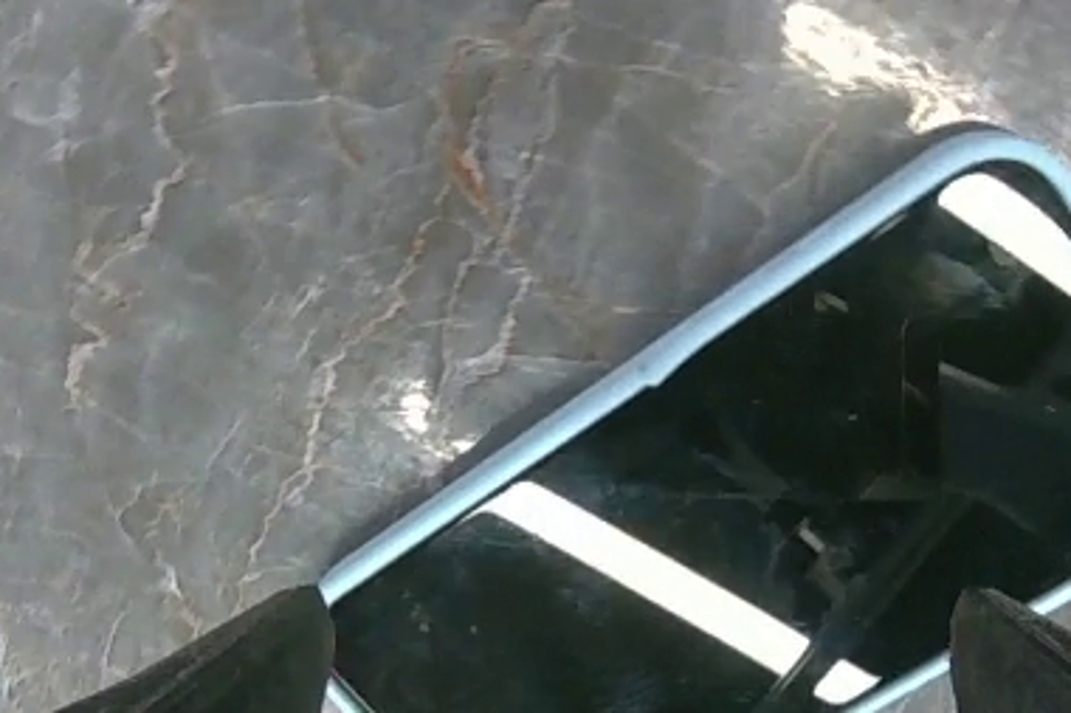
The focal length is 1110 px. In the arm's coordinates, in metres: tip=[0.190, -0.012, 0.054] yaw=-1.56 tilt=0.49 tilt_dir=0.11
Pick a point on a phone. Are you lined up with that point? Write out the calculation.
Phone: at (717, 565)
Where the gripper would land: (650, 500)
Error right in the picture ≈ 0.011 m
Error up in the picture ≈ -0.012 m
Picture right, in the arm's axes = (cos(yaw), sin(yaw)) = (cos(-1.56), sin(-1.56)) = (0.011, -1.000)
Picture up, in the arm's axes = (-sin(yaw), cos(yaw)) = (1.000, 0.011)
Move = error right × picture right + error up × picture up = 0.011 × (0.011, -1.000) + (-0.012) × (1.000, 0.011) = (-0.012, -0.011) m
Target = tip + move = (0.190, -0.012) + (-0.012, -0.011) = (0.178, -0.023) m
Distance to move = √((-0.012)² + (-0.011)²) = 0.016 m
Lined up (within 0.02 m)? 0.016 < 0.02, so yes
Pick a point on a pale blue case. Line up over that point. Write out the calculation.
Pale blue case: at (968, 150)
Where the gripper would land: (650, 500)
Error right in the picture ≈ 0.047 m
Error up in the picture ≈ 0.056 m
Picture right, in the arm's axes = (cos(yaw), sin(yaw)) = (cos(-1.56), sin(-1.56)) = (0.011, -1.000)
Picture up, in the arm's axes = (-sin(yaw), cos(yaw)) = (1.000, 0.011)
Move = error right × picture right + error up × picture up = 0.047 × (0.011, -1.000) + 0.056 × (1.000, 0.011) = (0.057, -0.046) m
Target = tip + move = (0.190, -0.012) + (0.057, -0.046) = (0.247, -0.058) m
Distance to move = √(0.057² + (-0.046)²) = 0.073 m
Lined up before the move (within 0.02 m)? 0.073 ≥ 0.02, so no
